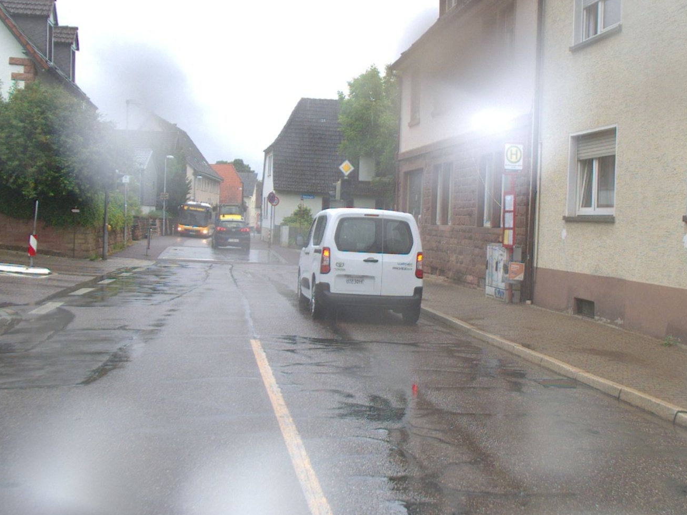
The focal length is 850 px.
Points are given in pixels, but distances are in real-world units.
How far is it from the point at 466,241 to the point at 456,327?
740cm

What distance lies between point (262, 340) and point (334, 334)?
2496 millimetres

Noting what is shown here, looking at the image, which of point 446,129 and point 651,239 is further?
point 446,129

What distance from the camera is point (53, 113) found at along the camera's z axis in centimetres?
2725

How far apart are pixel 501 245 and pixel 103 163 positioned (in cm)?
1487

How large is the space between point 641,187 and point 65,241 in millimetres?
20846

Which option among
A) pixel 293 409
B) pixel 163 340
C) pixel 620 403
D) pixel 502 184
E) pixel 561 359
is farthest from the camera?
pixel 502 184

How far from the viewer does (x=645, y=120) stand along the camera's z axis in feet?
40.7

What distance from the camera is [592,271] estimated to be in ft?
46.5

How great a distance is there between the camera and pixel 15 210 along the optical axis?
2785 centimetres

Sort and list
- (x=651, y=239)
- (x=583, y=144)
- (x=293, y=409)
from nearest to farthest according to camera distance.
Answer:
(x=293, y=409)
(x=651, y=239)
(x=583, y=144)

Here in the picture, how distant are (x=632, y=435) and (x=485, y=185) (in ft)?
28.7

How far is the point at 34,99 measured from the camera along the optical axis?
26729 mm

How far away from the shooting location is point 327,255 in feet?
44.2

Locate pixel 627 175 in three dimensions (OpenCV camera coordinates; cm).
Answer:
(438, -121, 1303)

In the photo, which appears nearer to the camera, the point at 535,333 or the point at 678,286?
the point at 678,286

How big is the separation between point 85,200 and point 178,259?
648 cm

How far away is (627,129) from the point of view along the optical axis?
13032 mm

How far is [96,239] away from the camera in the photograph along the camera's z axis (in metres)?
29.9

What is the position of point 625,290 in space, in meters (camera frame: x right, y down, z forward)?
(4.33, 0.49, 12.98)

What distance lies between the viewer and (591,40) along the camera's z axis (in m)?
14.3

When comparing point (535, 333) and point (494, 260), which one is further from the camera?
point (494, 260)

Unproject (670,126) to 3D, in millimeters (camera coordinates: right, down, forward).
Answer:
(4591, -1754, 11783)
